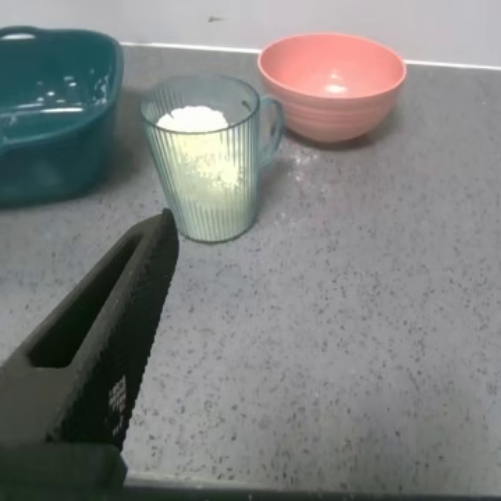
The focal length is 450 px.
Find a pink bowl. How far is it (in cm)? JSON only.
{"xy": [333, 75], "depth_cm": 51.4}
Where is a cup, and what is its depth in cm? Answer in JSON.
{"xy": [213, 162], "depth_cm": 30.7}
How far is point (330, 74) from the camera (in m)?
0.514
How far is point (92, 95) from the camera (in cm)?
47.2
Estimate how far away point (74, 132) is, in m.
0.334
